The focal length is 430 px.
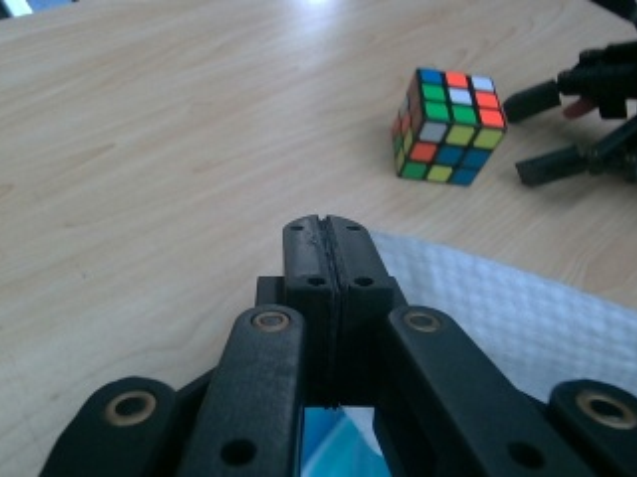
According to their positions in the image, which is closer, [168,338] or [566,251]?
[168,338]

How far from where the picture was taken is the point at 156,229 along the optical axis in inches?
10.59

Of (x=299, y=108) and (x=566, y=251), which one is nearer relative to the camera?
(x=566, y=251)

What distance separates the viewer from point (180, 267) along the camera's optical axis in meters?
0.257

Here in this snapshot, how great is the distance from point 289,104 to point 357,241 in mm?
282

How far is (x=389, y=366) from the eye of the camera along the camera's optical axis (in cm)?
7.4

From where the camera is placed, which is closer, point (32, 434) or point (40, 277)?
point (32, 434)

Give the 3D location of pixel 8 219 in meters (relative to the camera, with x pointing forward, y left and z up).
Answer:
(0.255, 0.195, 0.012)

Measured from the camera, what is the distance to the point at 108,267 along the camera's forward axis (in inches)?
9.80

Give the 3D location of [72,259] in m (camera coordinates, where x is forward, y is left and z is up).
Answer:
(0.248, 0.148, -0.013)

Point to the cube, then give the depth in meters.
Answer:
[448, 126], 0.286 meters

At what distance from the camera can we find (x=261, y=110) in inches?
13.66

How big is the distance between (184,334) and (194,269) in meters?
0.042

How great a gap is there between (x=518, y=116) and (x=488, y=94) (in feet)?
0.292

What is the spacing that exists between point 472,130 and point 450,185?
0.053 m

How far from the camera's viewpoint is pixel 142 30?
384 millimetres

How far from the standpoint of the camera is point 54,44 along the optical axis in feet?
1.167

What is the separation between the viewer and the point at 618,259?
12.46 inches
